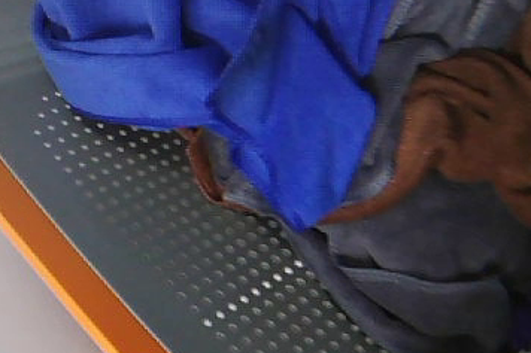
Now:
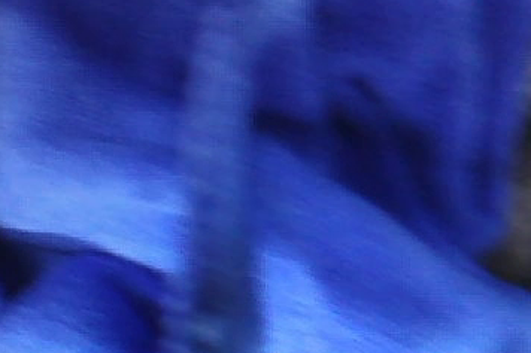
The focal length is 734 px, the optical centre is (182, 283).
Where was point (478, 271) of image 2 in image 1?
[353, 81]
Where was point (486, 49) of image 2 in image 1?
[374, 0]
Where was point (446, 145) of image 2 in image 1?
[354, 31]
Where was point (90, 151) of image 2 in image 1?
out of view
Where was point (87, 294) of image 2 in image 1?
[215, 53]
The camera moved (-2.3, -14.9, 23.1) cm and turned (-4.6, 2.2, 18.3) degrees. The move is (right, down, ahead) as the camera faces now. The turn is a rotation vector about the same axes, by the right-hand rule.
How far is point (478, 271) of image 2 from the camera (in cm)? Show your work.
Match in image 1: (353, 81)
Lens distortion: small
Without the rotation = (353, 81) rotated by (4.6, -2.2, -18.3) degrees = (246, -22)
Disparity in y = -22 - 271 = -293 px
Pixels from centre = -22 - 283 = -305 px
Depth = (focal length · move down - pixels from centre · move ahead) / disparity = (734 · (-14.9) - (-305) · 23.1) / (-293) = (-10936.6 - (-7045.5)) / (-293) = -3891.1 / (-293) = 13.3 cm
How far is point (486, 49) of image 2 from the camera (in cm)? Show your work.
Match in image 1: (374, 0)
Lens distortion: small
Without the rotation = (374, 0) rotated by (4.6, -2.2, -18.3) degrees = (241, -111)
Disparity in x = 241 - 486 = -245 px
Pixels from centre = 241 - 182 = 59 px
Depth = (focal length · move right - pixels from centre · move ahead) / disparity = (734 · (-2.3) - 59 · 23.1) / (-245) = (-1688.2 - 1362.9) / (-245) = -3051.1 / (-245) = 12.5 cm
